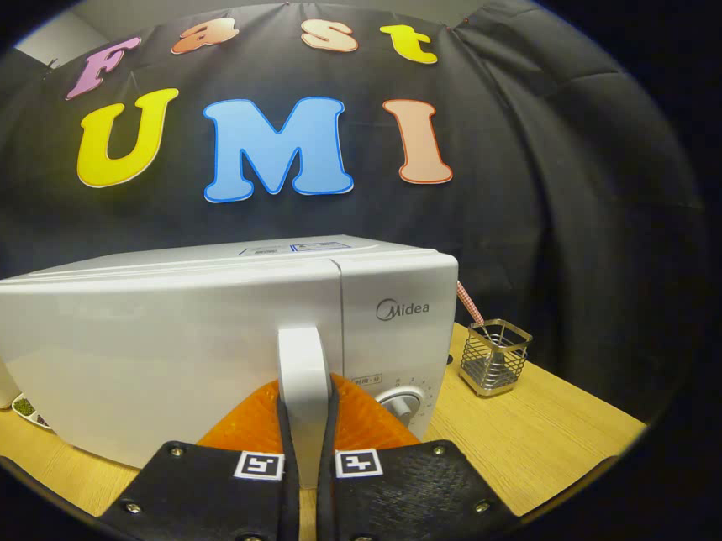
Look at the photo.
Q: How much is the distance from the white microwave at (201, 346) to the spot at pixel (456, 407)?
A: 33.9 centimetres
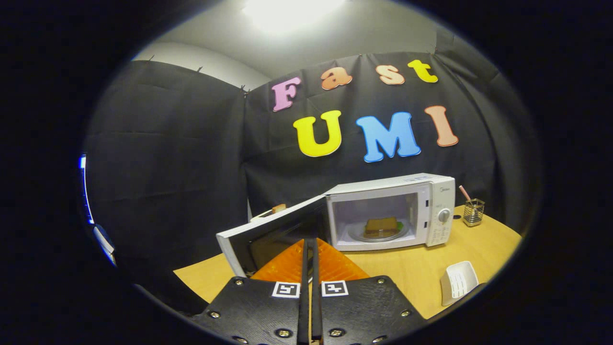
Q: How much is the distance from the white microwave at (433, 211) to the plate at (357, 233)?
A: 30.5 centimetres
